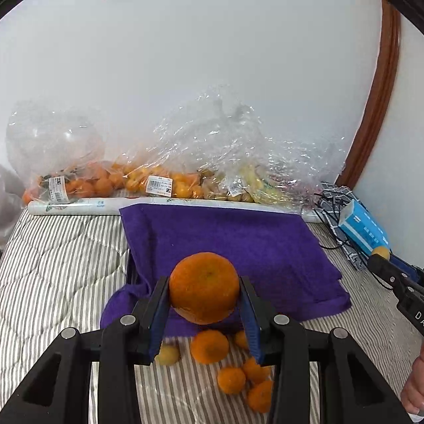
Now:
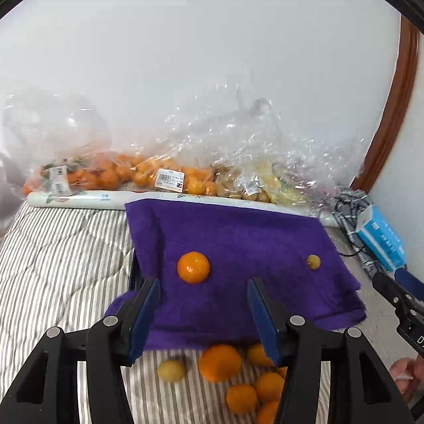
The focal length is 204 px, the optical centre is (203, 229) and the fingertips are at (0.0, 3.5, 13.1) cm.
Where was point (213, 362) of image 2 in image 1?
[203, 346]
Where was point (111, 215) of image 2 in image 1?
[106, 220]
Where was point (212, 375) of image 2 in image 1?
[202, 357]
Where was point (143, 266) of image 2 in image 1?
[138, 265]
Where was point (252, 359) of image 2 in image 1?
[239, 344]
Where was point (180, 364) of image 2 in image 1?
[174, 349]
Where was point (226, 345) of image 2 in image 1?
[214, 331]
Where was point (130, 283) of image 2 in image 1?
[126, 279]
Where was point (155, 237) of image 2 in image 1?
[147, 238]
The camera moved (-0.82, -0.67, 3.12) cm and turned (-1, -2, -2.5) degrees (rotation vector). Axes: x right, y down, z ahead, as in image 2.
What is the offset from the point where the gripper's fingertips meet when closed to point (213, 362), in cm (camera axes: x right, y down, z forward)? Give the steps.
In image 1: (203, 346)
Lens distortion: too large to triangulate
Depth by eye ≈ 16.5 cm
Right of the camera ≈ 0.9 cm
Down from the camera ≈ 12.8 cm
Offset = (right, down, depth) - fingertips = (0.9, 12.8, 16.5) - (0.0, 3.5, 13.1) = (0.9, 9.3, 3.4) cm
Between the fingers? no
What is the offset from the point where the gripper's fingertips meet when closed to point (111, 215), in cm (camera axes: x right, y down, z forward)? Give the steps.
In image 1: (106, 220)
Lens distortion: small
Corrected for the turn = (106, 220) rotated by (1, 2, 2.5) degrees = (115, 213)
Parallax in x = 115 - 111 = 4 px, too small to triangulate
Depth by eye ≈ 32.2 cm
Right of the camera ≈ -15.8 cm
Down from the camera ≈ -2.4 cm
Offset = (right, down, depth) - fingertips = (-15.8, -2.4, 32.2) - (0.0, 3.5, 13.1) = (-15.8, -5.9, 19.1) cm
Between the fingers? no
